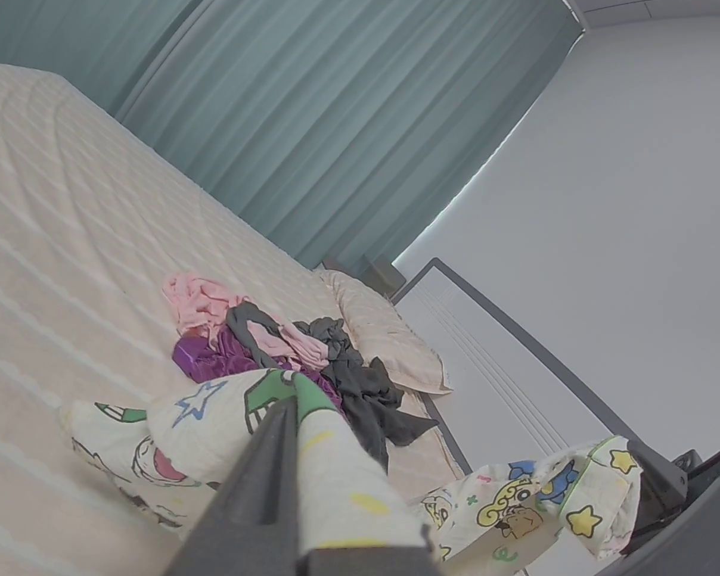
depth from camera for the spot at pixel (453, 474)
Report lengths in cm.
approx. 88.5 centimetres
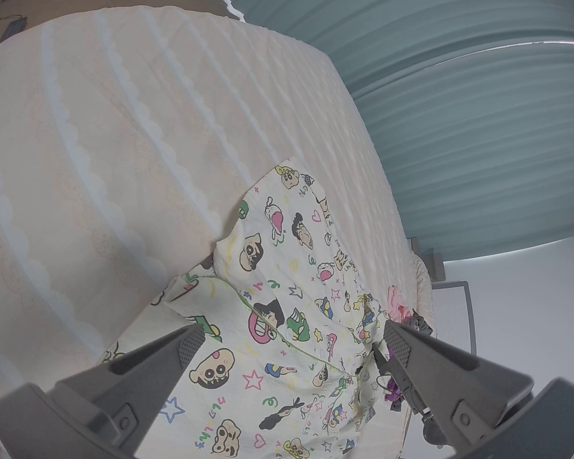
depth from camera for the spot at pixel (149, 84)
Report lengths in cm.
approx. 15.6 centimetres
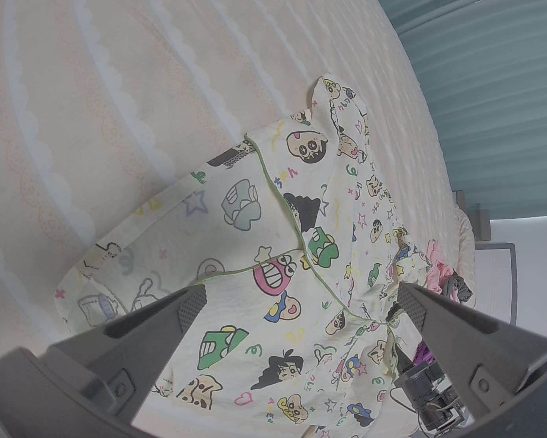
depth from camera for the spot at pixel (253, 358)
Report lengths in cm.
approx. 19.4 centimetres
